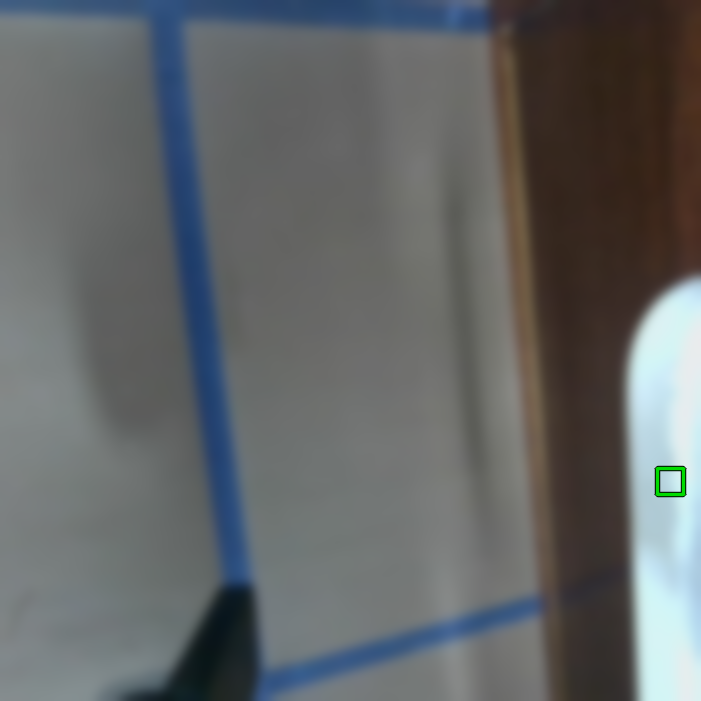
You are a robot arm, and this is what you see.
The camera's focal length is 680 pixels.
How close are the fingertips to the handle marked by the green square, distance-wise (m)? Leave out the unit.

0.06

